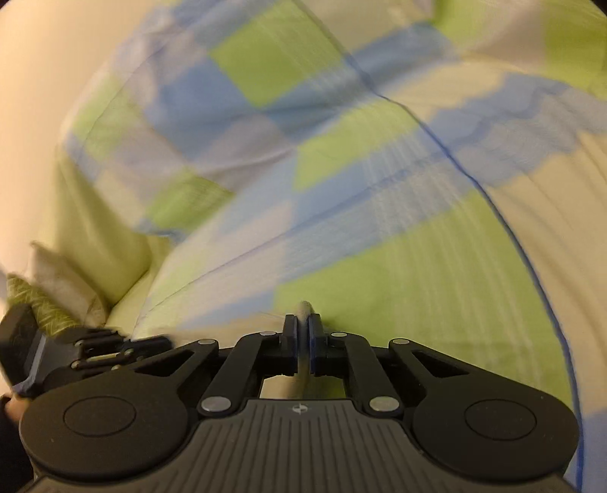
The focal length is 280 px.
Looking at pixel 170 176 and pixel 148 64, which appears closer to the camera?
pixel 148 64

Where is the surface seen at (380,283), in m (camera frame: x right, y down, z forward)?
(0.048, 0.015, 0.167)

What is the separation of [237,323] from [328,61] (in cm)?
40.0

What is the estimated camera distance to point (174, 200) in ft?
1.688

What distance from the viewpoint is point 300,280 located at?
0.223m

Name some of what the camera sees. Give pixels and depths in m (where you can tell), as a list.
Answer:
- patterned cushion (41,299)
- checked cloth (379,245): 0.188 m

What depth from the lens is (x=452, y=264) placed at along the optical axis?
0.140m

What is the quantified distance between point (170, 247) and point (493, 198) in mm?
647

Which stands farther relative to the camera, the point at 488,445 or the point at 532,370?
the point at 532,370

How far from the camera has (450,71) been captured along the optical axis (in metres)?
0.278

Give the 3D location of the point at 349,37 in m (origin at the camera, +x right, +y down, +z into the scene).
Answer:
(0.074, -0.346, 0.339)

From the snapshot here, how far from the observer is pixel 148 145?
0.440 metres

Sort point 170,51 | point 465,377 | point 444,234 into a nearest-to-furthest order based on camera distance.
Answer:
point 465,377, point 444,234, point 170,51

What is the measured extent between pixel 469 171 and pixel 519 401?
6.55 inches

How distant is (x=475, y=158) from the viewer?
170mm

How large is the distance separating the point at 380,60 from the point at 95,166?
0.592 metres

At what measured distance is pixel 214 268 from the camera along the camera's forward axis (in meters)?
0.355

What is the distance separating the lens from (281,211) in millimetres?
329
